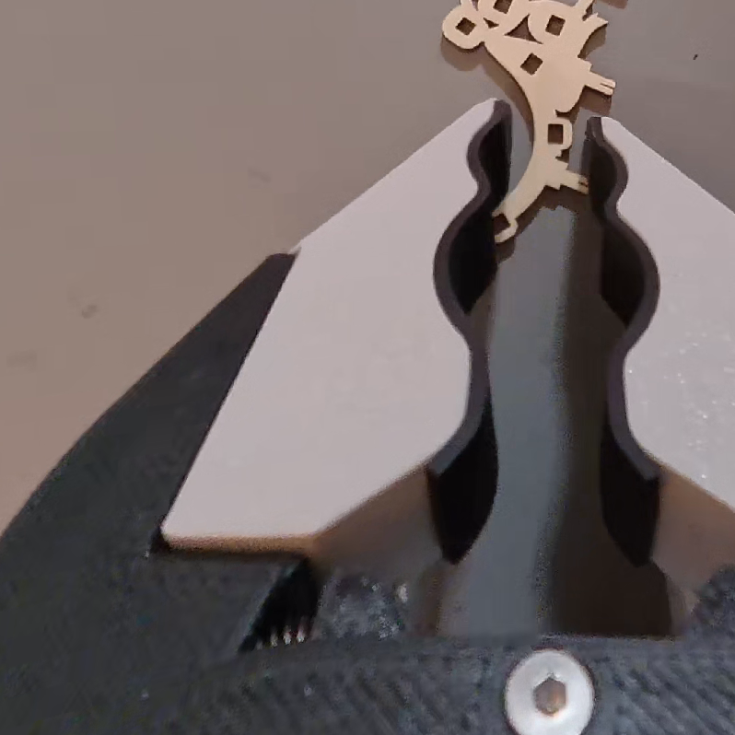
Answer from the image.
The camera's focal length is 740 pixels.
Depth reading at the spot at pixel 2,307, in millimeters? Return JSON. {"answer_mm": 156}
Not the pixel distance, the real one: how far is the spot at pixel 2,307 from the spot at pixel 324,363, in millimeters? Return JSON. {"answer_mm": 92}
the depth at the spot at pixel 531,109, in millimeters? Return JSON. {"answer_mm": 142}
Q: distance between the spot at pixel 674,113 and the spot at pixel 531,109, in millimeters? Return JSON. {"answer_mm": 31}
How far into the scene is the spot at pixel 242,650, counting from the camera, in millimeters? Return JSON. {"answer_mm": 67}
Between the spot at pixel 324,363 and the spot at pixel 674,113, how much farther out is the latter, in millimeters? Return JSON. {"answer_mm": 53}
